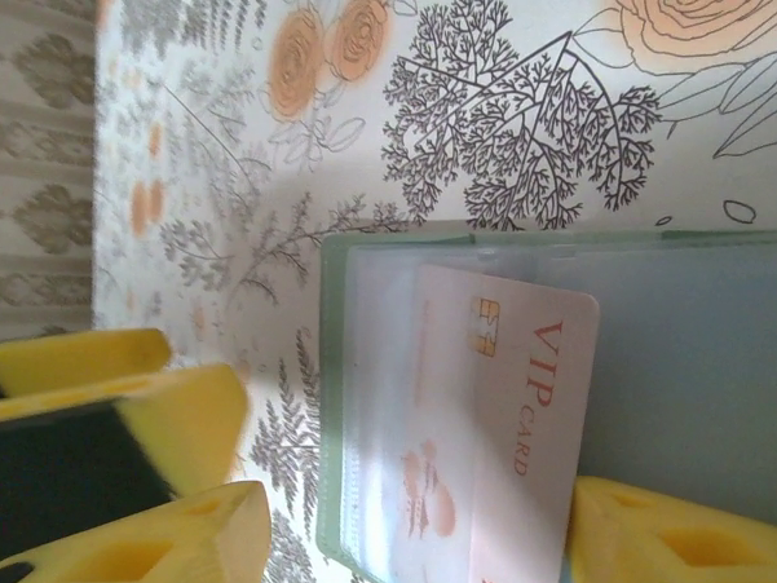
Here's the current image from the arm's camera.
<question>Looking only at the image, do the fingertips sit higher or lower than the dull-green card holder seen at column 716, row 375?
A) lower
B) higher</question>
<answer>A) lower</answer>
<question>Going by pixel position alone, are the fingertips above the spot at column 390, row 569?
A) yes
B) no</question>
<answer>A) yes</answer>
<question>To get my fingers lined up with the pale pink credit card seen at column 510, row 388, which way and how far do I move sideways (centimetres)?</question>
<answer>right by 1.8 cm</answer>
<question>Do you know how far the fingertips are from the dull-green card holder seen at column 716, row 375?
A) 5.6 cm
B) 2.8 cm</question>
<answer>A) 5.6 cm</answer>
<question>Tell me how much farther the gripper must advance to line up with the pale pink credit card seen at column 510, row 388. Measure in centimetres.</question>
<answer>1.2 cm</answer>
